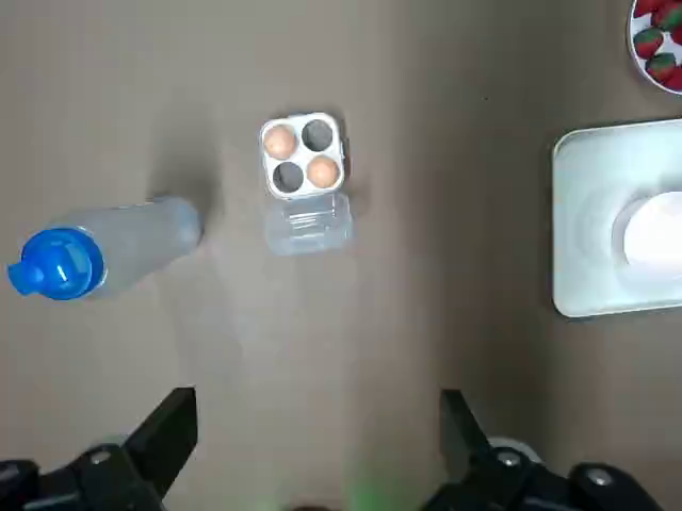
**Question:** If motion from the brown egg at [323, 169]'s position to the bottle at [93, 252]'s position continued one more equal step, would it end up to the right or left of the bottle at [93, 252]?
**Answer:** Left.

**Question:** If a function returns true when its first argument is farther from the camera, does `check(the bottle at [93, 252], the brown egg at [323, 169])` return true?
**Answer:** No.

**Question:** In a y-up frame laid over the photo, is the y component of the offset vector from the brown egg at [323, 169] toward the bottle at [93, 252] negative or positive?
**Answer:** Negative.

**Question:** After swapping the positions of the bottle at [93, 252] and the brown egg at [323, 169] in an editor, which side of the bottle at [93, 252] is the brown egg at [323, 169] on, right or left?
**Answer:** Left.

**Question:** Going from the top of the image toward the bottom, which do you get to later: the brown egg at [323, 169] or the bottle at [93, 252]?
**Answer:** The bottle.

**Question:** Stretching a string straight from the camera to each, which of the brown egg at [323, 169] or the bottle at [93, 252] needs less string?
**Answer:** The bottle.

